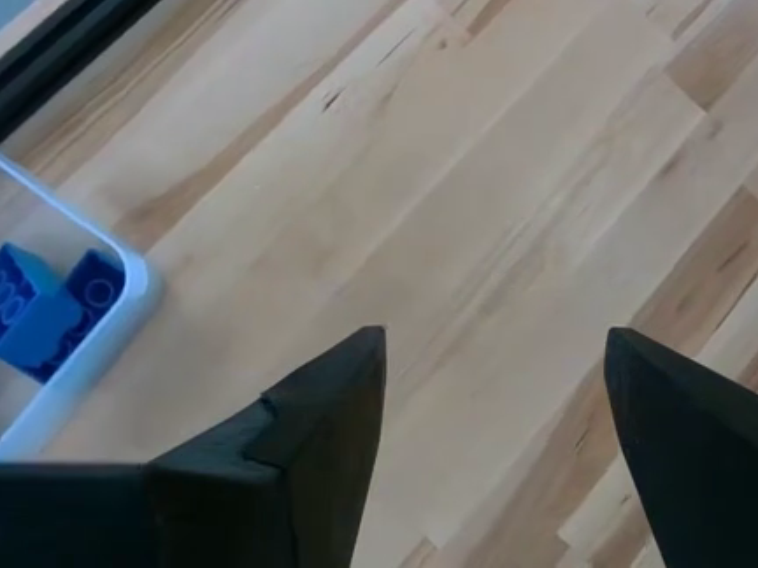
Operator: sideways move needed to align with the small blue studded plastic brick located at (21, 305)?
[A] left 0.199 m
[B] right 0.199 m
Robot: A
Operator: Give the depth of the small blue studded plastic brick located at (21, 305) relative to the camera.
[A] 0.157 m
[B] 0.246 m
[C] 0.100 m
[D] 0.386 m
Robot: B
